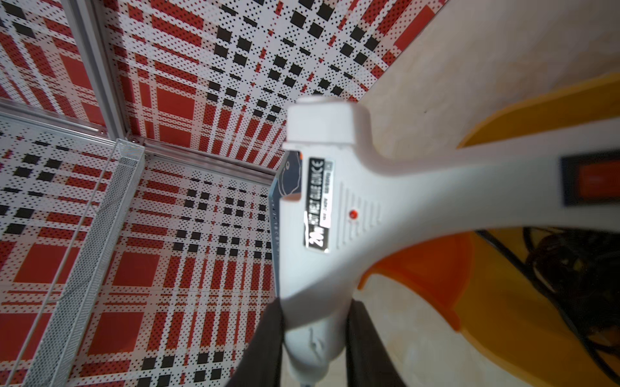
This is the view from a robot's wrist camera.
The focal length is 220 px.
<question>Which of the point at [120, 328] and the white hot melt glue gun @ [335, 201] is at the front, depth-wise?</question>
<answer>The white hot melt glue gun @ [335, 201], it seems.</answer>
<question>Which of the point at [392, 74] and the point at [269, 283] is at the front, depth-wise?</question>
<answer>The point at [392, 74], it seems.</answer>
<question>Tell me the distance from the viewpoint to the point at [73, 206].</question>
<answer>0.452 m.</answer>
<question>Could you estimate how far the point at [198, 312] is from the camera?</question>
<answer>Depth: 0.518 m.</answer>
